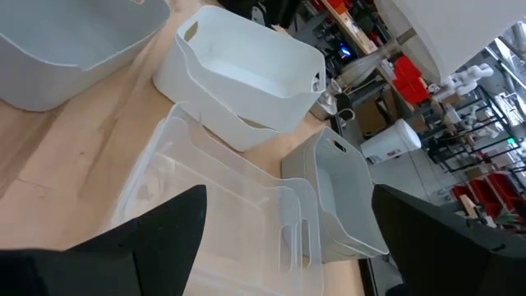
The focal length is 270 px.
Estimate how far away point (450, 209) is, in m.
2.362
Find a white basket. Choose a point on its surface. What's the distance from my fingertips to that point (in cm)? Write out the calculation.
Where the fingertips would meet: pixel (290, 194), depth ≈ 10.9 cm
White basket: pixel (258, 69), depth ≈ 44.3 cm
Forward = object depth − fingertip depth = 44.3 − 10.9 = 33.4 cm
Right of the fingertips ≈ -2.0 cm
Down from the fingertips ≈ -15.1 cm
Total distance = √(forward² + right² + down²) = √(33.4² + (-2.0)² + (-15.1)²) = 36.7 cm
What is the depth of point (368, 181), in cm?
48.3
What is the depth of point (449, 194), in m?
4.326
